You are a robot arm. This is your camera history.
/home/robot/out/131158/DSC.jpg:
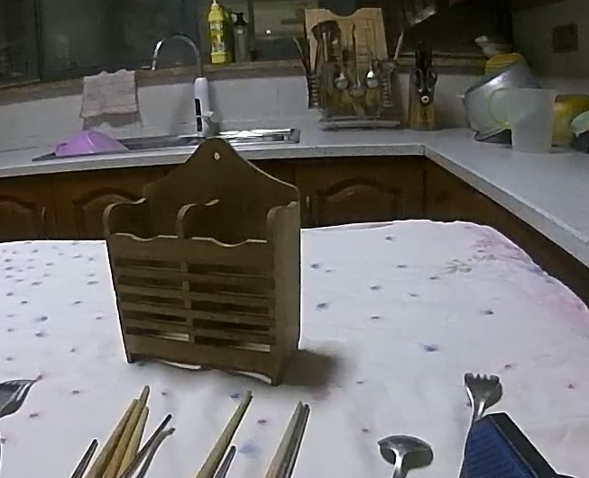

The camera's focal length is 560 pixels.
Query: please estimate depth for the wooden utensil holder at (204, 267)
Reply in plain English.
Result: The distance between the camera and the wooden utensil holder at (204, 267) comes out to 41.6 centimetres.
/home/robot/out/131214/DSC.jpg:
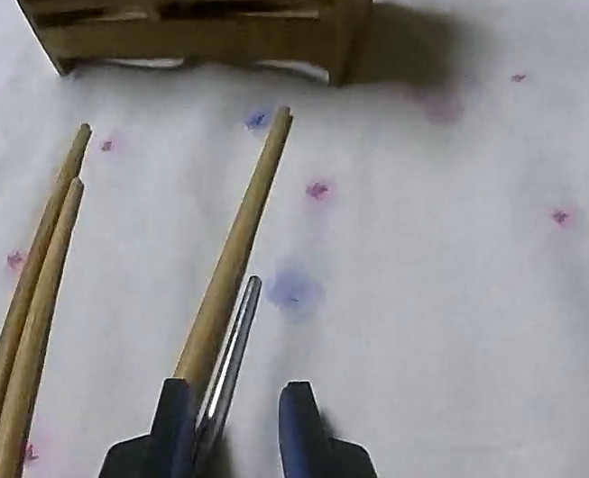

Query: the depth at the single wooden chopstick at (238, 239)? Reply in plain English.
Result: The single wooden chopstick at (238, 239) is at a depth of 16.0 centimetres.
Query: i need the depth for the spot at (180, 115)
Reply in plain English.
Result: The spot at (180, 115) lies at roughly 19.9 centimetres from the camera.
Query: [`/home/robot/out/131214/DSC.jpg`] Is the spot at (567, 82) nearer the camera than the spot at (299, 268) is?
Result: No
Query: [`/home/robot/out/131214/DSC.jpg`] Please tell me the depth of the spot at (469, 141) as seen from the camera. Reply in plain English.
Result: The spot at (469, 141) has a depth from the camera of 16.9 centimetres.
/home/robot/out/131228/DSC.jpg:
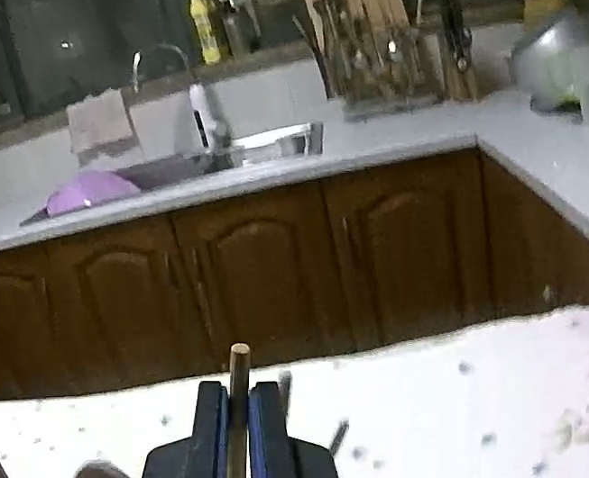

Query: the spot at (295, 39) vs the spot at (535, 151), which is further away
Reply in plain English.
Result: Of the spot at (295, 39) and the spot at (535, 151), the one sitting further away is the spot at (295, 39).
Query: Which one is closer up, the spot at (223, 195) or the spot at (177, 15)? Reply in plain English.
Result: Weighing the spot at (223, 195) against the spot at (177, 15) for camera distance, the nearer is the spot at (223, 195).
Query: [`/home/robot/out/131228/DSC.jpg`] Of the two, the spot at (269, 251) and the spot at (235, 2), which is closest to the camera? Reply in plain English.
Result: Between the spot at (269, 251) and the spot at (235, 2), the one more in the foreground is the spot at (269, 251).
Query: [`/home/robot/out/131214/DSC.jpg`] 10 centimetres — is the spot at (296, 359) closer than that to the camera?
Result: No
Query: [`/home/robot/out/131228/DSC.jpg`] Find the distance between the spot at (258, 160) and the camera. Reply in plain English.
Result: The estimated depth of the spot at (258, 160) from the camera is 138.6 centimetres.
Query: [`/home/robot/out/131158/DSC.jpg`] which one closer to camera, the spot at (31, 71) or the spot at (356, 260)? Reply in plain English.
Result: Of the spot at (31, 71) and the spot at (356, 260), the lower depth value goes to the spot at (356, 260).
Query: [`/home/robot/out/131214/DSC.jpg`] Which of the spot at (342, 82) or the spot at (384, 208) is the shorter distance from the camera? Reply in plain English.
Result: Between the spot at (342, 82) and the spot at (384, 208), the one more in the foreground is the spot at (384, 208).
